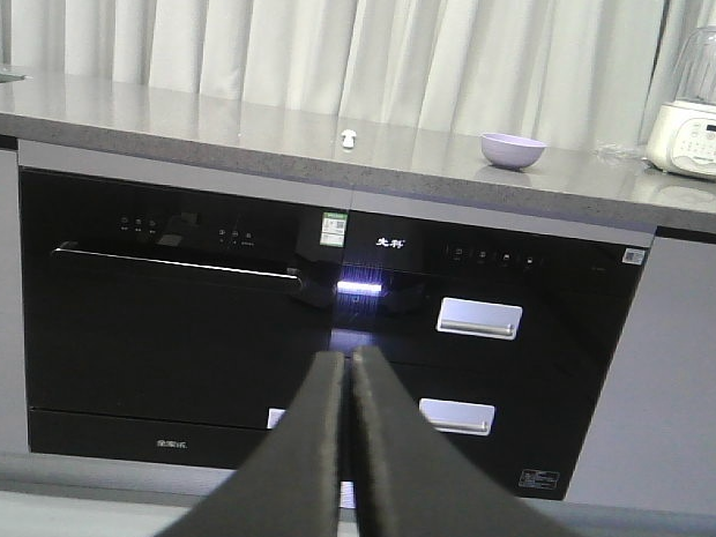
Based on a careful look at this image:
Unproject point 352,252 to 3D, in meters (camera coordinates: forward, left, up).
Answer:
(1.088, 0.010, 0.030)

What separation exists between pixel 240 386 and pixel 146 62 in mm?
953

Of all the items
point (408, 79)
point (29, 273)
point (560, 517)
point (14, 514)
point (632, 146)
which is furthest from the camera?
point (632, 146)

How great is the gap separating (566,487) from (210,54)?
4.536ft

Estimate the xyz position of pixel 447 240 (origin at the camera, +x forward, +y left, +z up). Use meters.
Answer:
(1.093, -0.169, 0.052)

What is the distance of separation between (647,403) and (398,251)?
643mm

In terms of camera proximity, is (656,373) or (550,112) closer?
(656,373)

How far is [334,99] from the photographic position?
159.0 cm

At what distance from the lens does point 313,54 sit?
1524 millimetres

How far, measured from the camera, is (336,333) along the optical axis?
3.780 ft

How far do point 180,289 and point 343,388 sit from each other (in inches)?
40.84

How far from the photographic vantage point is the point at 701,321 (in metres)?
1.185

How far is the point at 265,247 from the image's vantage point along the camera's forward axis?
1.073 m

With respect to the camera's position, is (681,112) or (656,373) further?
(681,112)

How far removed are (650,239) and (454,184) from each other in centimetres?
40.2

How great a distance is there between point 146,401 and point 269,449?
1.197 meters

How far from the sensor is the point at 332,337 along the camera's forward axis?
1.155 meters

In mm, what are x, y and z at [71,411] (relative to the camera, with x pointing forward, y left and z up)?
(1176, 581, -290)

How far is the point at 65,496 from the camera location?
1.264 m

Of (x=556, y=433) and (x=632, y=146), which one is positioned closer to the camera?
(x=556, y=433)

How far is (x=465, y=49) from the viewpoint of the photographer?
1.536 metres

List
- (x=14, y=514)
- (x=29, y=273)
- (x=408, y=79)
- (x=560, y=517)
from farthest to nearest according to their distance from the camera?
(x=408, y=79) → (x=560, y=517) → (x=14, y=514) → (x=29, y=273)

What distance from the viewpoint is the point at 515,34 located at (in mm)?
1544
